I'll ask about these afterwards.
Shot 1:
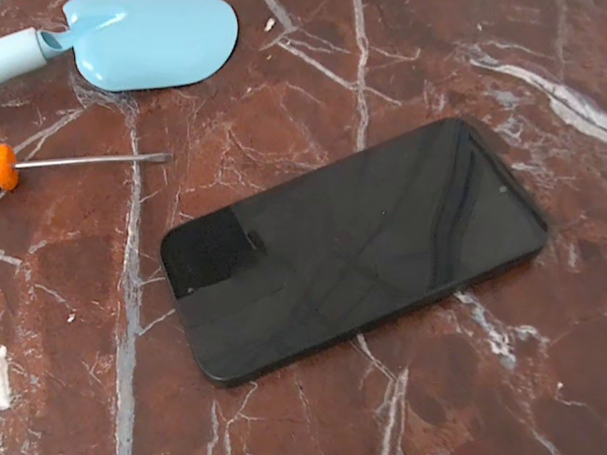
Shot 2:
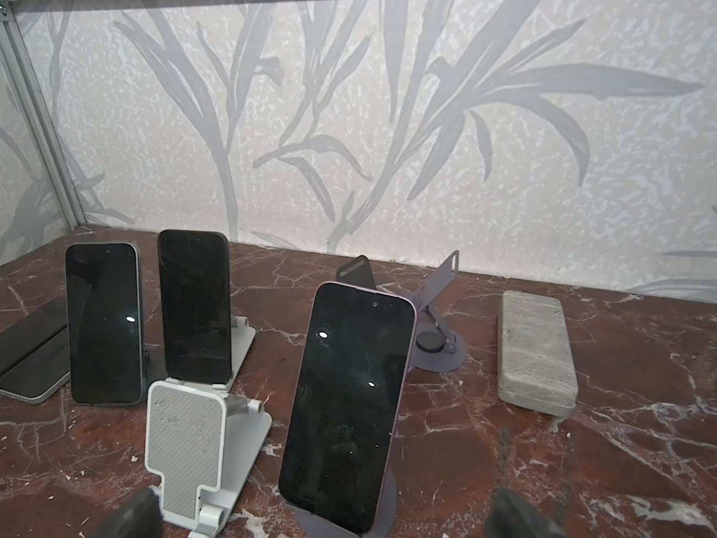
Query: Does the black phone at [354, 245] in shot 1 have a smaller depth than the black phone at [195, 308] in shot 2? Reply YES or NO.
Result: YES.
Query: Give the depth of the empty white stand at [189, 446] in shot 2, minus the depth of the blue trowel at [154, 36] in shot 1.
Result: -4.6 centimetres.
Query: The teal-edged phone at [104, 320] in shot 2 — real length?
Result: 14.8 centimetres.
